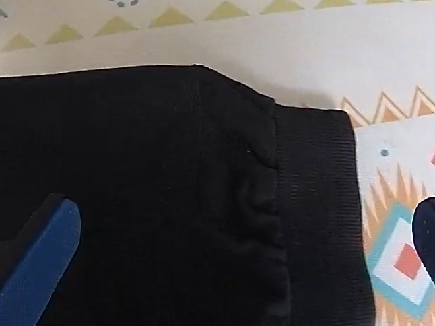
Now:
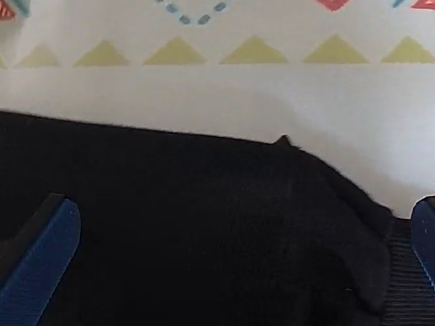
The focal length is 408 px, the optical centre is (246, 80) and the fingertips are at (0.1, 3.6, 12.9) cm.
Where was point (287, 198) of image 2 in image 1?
[199, 96]
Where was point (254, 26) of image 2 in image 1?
[169, 2]
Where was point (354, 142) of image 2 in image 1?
[244, 63]
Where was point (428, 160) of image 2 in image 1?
[302, 72]
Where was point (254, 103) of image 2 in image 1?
[173, 48]
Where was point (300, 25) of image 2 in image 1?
out of view
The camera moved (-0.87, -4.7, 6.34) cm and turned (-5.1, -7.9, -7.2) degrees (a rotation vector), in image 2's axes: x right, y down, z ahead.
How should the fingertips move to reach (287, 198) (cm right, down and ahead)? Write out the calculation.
Match in image 1: (199, 96)
Lens distortion: small
Corrected for the turn = (199, 96) rotated by (5.1, 7.9, 7.2) degrees = (256, 57)
Disparity in y = 57 - 198 = -141 px
Pixels from centre = 57 - 80 = -23 px
Depth = (focal length × move down - pixels from centre × move ahead) / disparity = (408 × (-4.7) - (-23) × 6.34) / (-141) = (-1917.6 - (-145.82)) / (-141) = -1771.78 / (-141) = 12.6 cm
Right of the camera ≈ 1.3 cm
Down from the camera ≈ 3.8 cm
From the fingertips = (right, down, depth) - fingertips = (1.3, 3.8, 12.6) - (0.1, 3.6, 12.9) = (1.2, 0.2, -0.3) cm
Between the fingers? yes
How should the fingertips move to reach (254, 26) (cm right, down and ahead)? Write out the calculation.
Match in image 1: (169, 2)
Lens distortion: small
Corrected for the turn = (169, 2) rotated by (5.1, 7.9, 7.2) degrees = (238, -41)
Disparity in y = -41 - 26 = -67 px
Pixels from centre = -41 - 80 = -121 px
Depth = (focal length × move down - pixels from centre × move ahead) / disparity = (408 × (-4.7) - (-121) × 6.34) / (-67) = (-1917.6 - (-767.14)) / (-67) = -1150.46 / (-67) = 17.2 cm
Right of the camera = (x - centre x) × depth / focal length = (254 - 246) × 17.2 / 408 = 0.3 cm
Down from the camera = (y - centre y) × depth / focal length = (26 - 80) × 17.2 / 408 = -2.3 cm
From the fingertips = (right, down, depth) - fingertips = (0.3, -2.3, 17.2) - (0.1, 3.6, 12.9) = (0.2, -5.9, 4.3) cm
Between the fingers? no
